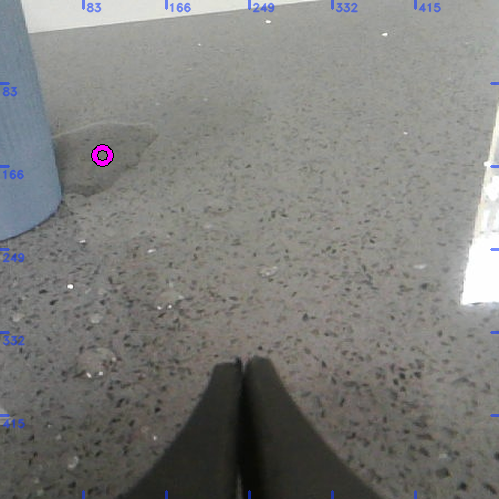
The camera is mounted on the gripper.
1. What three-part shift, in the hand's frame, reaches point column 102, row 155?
76 millimeters left, 18 millimeters up, 192 millimeters forward
